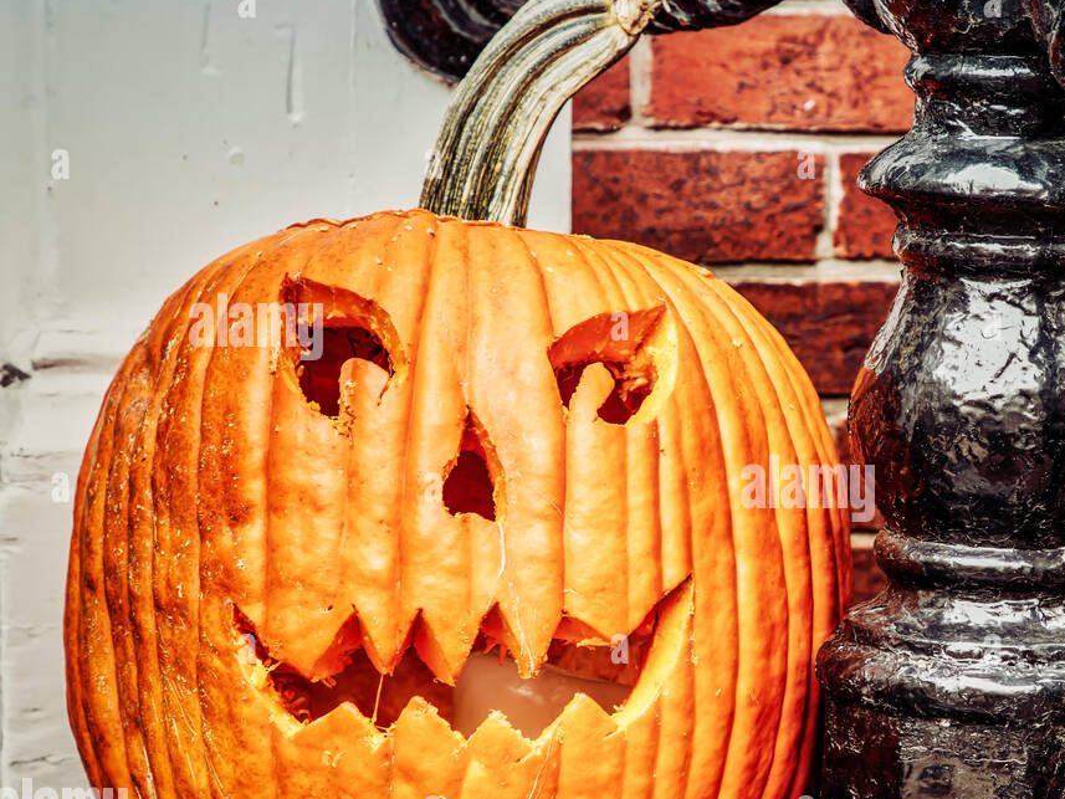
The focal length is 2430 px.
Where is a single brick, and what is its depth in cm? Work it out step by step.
Position in the image: (781, 76)
Edge pixels: (651, 76), (900, 76)
Size in the image = 900 − 651 = 249 px
Real size ≈ 14.6 cm
Depth = focal length × real size ÷ size in the image = 2430 × 14.6 ÷ 249 = 142.5 cm
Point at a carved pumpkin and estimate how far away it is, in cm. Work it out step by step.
Position in the image: (452, 595)
Edge pixels: (73, 651), (840, 547)
Size in the image = √((840 − 73)² + (651 − 547)²) = 774 px
Real size ≈ 32.5 cm
Depth = focal length × real size ÷ size in the image = 2430 × 32.5 ÷ 774 = 102.0 cm
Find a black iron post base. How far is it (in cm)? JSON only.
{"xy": [992, 563], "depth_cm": 94.0}
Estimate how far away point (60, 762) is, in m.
1.196
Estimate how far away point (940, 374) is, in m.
0.939
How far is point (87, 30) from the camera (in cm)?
117.4
